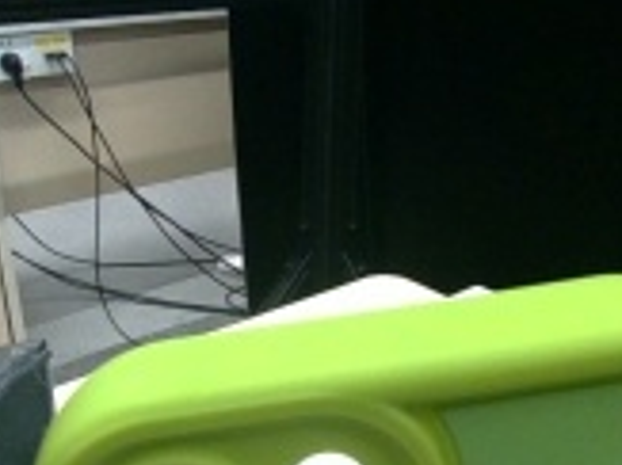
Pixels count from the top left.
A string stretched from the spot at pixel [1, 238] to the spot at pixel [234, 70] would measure 0.64 meters.
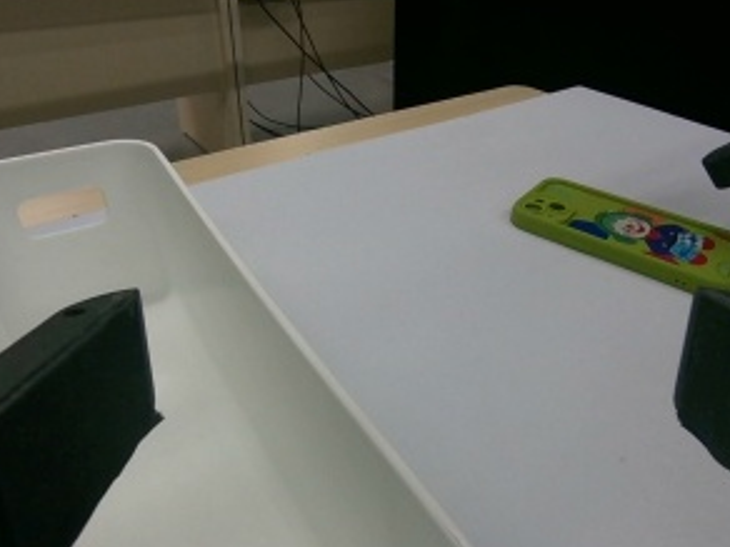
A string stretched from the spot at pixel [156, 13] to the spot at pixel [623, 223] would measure 1.52 meters.
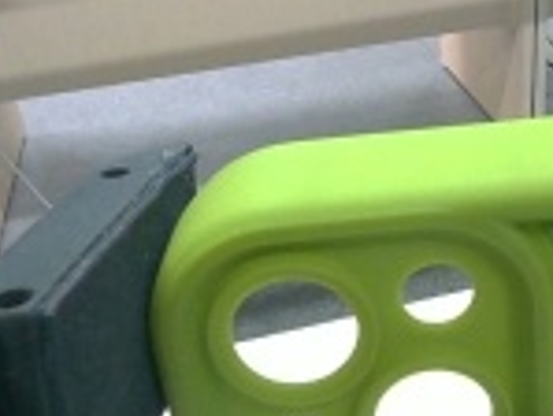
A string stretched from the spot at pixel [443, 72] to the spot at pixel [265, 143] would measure 0.59 meters.
